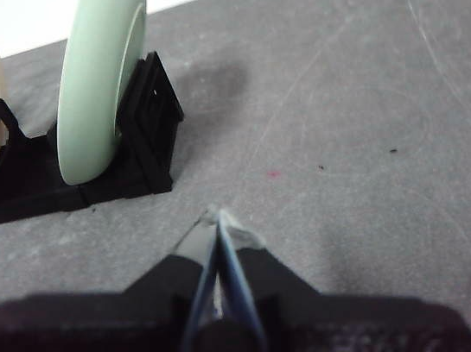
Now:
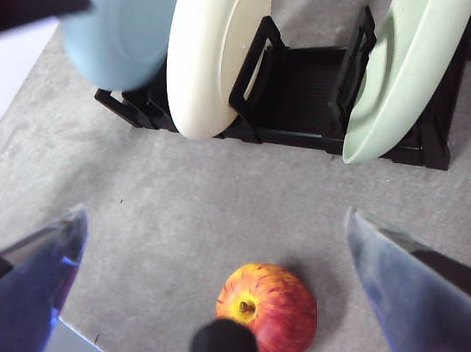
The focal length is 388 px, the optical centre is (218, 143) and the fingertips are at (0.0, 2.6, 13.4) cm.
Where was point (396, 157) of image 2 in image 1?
[127, 194]
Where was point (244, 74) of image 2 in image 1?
out of view
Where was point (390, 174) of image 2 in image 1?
[122, 209]
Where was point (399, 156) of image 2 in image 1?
[130, 192]
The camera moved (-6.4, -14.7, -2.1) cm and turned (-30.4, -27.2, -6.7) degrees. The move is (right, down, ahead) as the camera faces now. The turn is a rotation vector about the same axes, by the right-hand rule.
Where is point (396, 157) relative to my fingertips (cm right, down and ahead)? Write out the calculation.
Match in image 1: (127, 194)
Lens distortion: small
Corrected for the turn = (127, 194) rotated by (30.4, 27.2, 6.7) degrees = (327, -26)
Shift in y = -26 − 157 = -183 px
Pixels from centre = -26 − 143 = -169 px
Depth = (focal length × move down − pixels from centre × move ahead) / shift = (388 × (-14.7) − (-169) × (-2.1)) / (-183) = (-5703.6 − 354.9) / (-183) = -6058.5 / (-183) = 33.1 cm
Right of the camera ≈ 15.0 cm
Down from the camera ≈ 1.2 cm
From the fingertips = (right, down, depth) − fingertips = (15.0, 1.2, 33.1) − (0.0, 2.6, 13.4) = (15.0, -1.4, 19.7) cm
Between the fingers? no
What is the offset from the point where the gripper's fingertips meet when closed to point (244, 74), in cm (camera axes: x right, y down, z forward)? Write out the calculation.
Match in image 1: out of view, so can't triangulate
Depth by eye ≈ 38.1 cm
Right of the camera = (x − centre x) × depth / focal length = (244 − 218) × 38.1 / 388 = 2.6 cm
Down from the camera = (y − centre y) × depth / focal length = (74 − 143) × 38.1 / 388 = -6.8 cm
From the fingertips = (right, down, depth) − fingertips = (2.6, -6.8, 38.1) − (0.0, 2.6, 13.4) = (2.6, -9.4, 24.7) cm
Between the fingers? no
